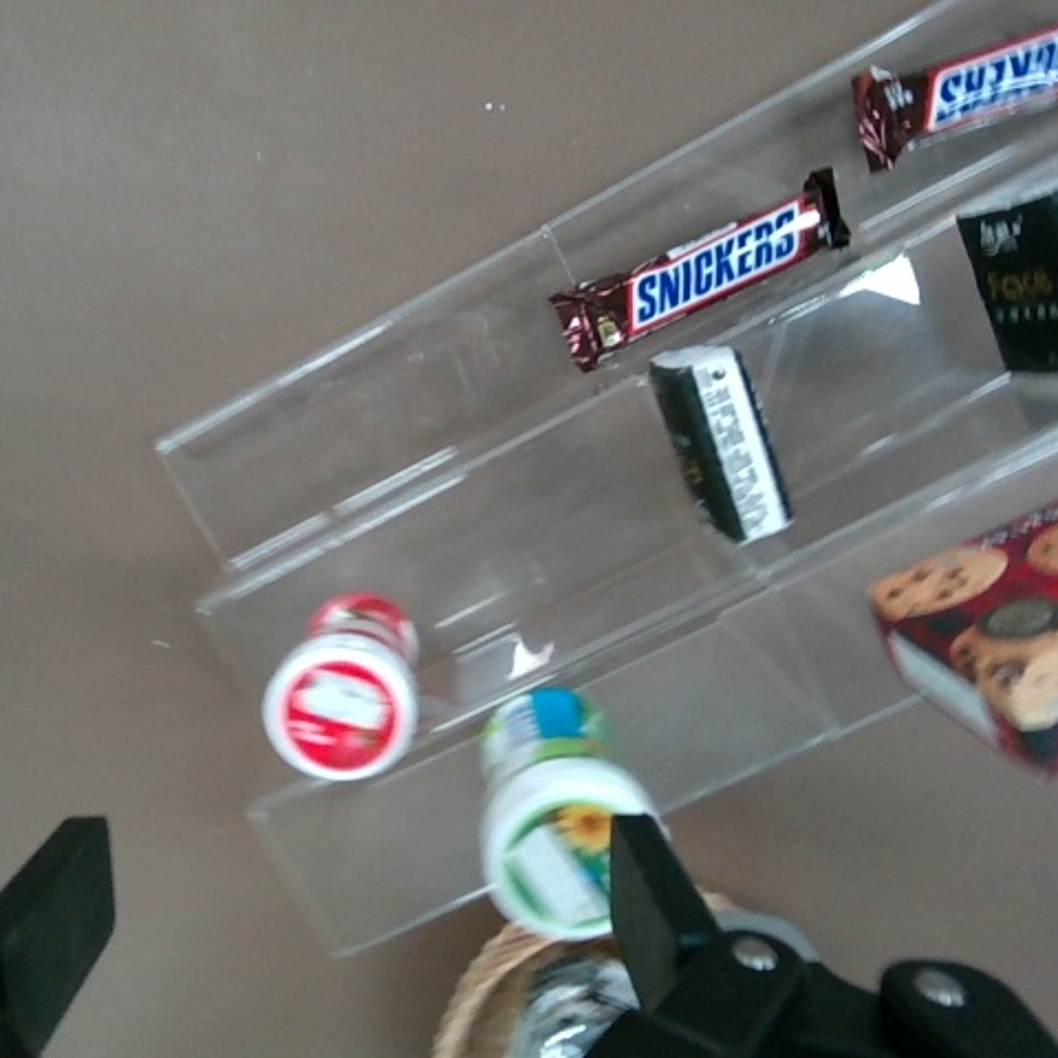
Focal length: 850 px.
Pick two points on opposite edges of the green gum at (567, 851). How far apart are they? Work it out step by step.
Actual size ~ 9.1 cm
Endpoints: (567, 691), (567, 940)
Size in pixels = 940 - 691 = 249 px
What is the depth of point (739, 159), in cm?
43.6
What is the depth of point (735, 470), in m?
0.328
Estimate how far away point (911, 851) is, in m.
0.508
